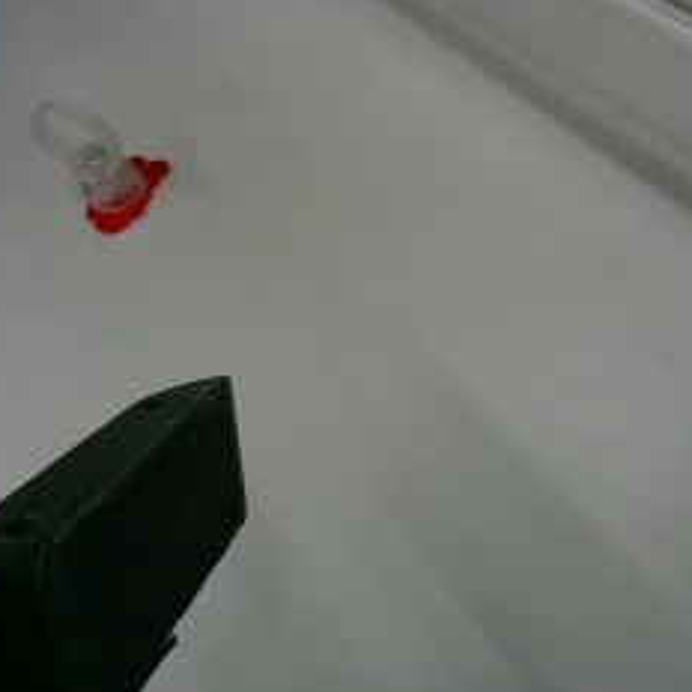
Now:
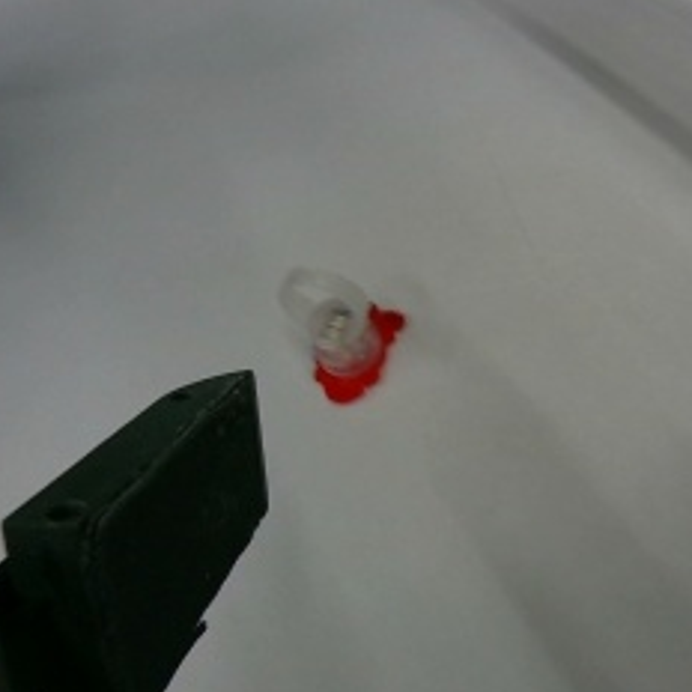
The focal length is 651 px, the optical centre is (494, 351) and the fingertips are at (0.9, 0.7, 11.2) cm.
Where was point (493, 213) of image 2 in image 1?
[253, 80]
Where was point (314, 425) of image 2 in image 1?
[82, 251]
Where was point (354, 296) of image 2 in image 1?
[107, 133]
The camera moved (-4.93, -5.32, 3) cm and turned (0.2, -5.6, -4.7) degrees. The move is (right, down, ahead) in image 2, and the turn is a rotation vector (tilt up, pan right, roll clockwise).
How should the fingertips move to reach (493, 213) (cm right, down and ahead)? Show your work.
Match in image 1: (253, 80)
Lens distortion: small
Without the rotation = (253, 80) rotated by (-0.2, 5.6, 4.7) degrees = (345, 75)
Disparity in x = 345 − 493 = -148 px
Pixels from centre = 345 − 494 = -149 px
Depth = (focal length × move right − pixels from centre × move ahead) / disparity = (651 × (-4.93) − (-149) × 3) / (-148) = (-3209.43 − (-447)) / (-148) = -2762.43 / (-148) = 18.7 cm
Right of the camera = (x − centre x) × depth / focal length = (493 − 494) × 18.7 / 651 = 0.0 cm
Down from the camera = (y − centre y) × depth / focal length = (213 − 351) × 18.7 / 651 = -4.0 cm
From the fingertips = (right, down, depth) − fingertips = (0.0, -4.0, 18.7) − (0.9, 0.7, 11.2) = (-0.9, -4.7, 7.5) cm
Is that point where the fingertips would close? no
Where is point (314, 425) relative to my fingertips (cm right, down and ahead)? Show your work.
Match in image 1: (82, 251)
Lens distortion: small
Without the rotation = (82, 251) rotated by (-0.2, 5.6, 4.7) degrees = (175, 229)
Disparity in y = 229 − 425 = -196 px
Pixels from centre = 229 − 351 = -122 px
Depth = (focal length × move down − pixels from centre × move ahead) / disparity = (651 × (-5.32) − (-122) × 3) / (-196) = (-3463.32 − (-366)) / (-196) = -3097.32 / (-196) = 15.8 cm
Right of the camera = (x − centre x) × depth / focal length = (314 − 494) × 15.8 / 651 = -4.4 cm
Down from the camera = (y − centre y) × depth / focal length = (425 − 351) × 15.8 / 651 = 1.8 cm
From the fingertips = (right, down, depth) − fingertips = (-4.4, 1.8, 15.8) − (0.9, 0.7, 11.2) = (-5.3, 1.1, 4.6) cm
Is that point where the fingertips would close? no
